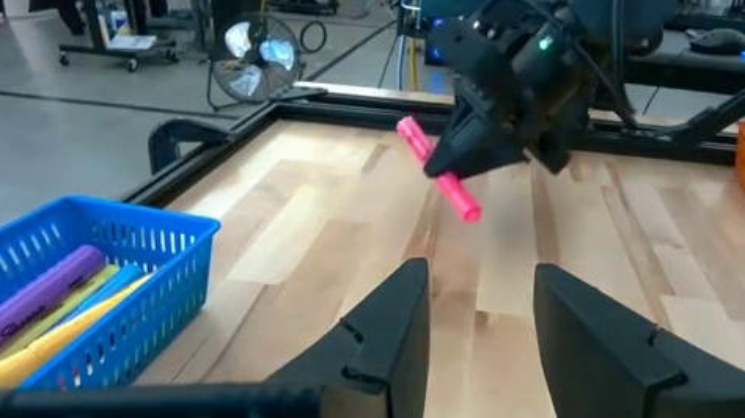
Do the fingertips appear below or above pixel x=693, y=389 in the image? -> above
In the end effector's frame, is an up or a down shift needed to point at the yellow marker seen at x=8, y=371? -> down
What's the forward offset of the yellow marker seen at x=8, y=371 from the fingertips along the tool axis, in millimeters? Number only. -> 94
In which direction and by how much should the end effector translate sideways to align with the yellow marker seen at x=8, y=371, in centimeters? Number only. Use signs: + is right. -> -21.1
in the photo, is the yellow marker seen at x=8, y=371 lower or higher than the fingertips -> lower
